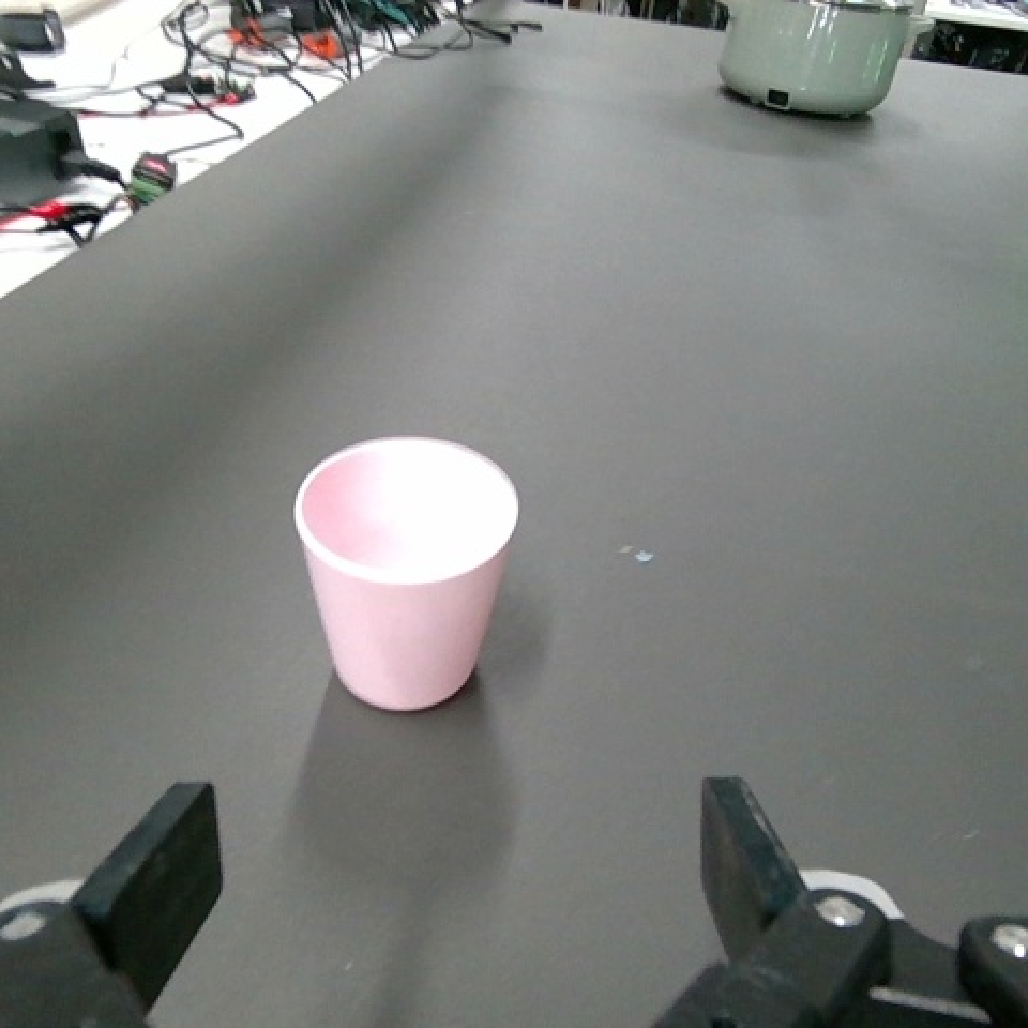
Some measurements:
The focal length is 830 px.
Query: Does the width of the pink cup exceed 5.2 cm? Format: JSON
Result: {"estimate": true}
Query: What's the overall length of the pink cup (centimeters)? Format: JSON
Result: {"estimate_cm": 10.0}
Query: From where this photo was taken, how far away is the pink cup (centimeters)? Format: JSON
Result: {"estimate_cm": 32.2}
